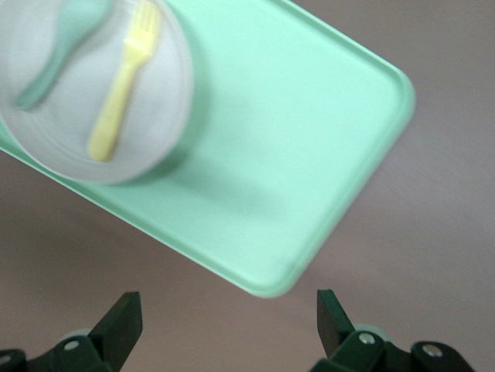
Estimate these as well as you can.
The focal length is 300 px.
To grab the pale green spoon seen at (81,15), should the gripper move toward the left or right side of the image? Left
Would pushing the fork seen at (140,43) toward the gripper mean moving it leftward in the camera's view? No
